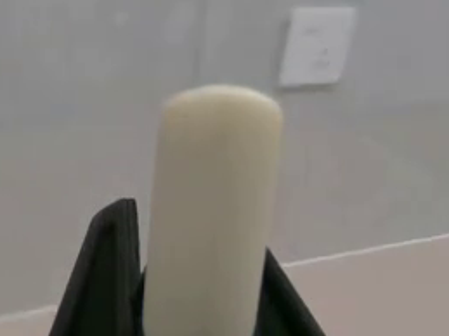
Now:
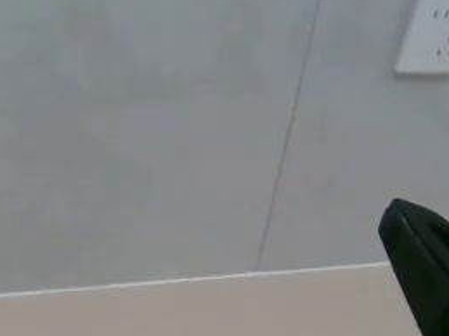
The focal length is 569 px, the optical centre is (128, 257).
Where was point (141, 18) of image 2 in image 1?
[30, 50]
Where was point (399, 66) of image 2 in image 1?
[282, 81]
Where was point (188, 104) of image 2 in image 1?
[87, 130]
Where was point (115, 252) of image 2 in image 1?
[32, 278]
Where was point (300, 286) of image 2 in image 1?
hidden
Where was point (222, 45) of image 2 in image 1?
[114, 71]
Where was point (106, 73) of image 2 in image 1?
[2, 106]
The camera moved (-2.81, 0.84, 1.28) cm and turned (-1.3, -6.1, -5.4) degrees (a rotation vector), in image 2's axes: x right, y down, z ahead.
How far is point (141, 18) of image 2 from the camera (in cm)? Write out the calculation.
In image 1: (30, 50)
Lens distortion: small
With the camera's turn undone = (30, 50) rotated by (1.3, 6.1, 5.4) degrees = (111, 32)
Parallax in x = 111 − 141 = -30 px
Pixels from centre = 111 − 128 = -17 px
Depth = (focal length × move right − pixels from centre × move ahead) ÷ parallax = (569 × (-2.81) − (-17) × 1.28) ÷ (-30) = (-1598.89 − (-21.76)) ÷ (-30) = -1577.13 ÷ (-30) = 52.6 cm
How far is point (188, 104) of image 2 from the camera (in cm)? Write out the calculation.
In image 1: (87, 130)
Lens distortion: small
With the camera's turn undone = (87, 130) rotated by (1.3, 6.1, 5.4) degrees = (160, 116)
Parallax in x = 160 − 188 = -28 px
Pixels from centre = 160 − 128 = 32 px
Depth = (focal length × move right − pixels from centre × move ahead) ÷ parallax = (569 × (-2.81) − 32 × 1.28) ÷ (-28) = (-1598.89 − 40.96) ÷ (-28) = -1639.85 ÷ (-28) = 58.6 cm
